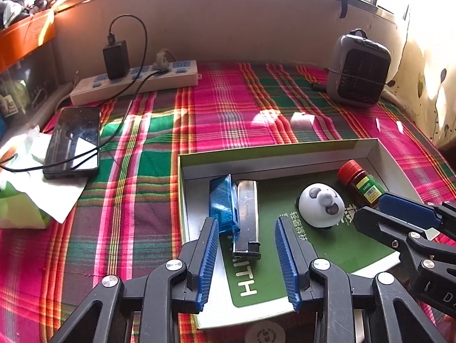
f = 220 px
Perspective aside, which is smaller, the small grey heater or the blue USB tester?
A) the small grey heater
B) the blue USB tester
B
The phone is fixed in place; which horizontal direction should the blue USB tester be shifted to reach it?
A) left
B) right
A
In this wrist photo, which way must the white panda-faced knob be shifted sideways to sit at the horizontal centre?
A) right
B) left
B
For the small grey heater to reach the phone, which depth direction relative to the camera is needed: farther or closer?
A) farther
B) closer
B
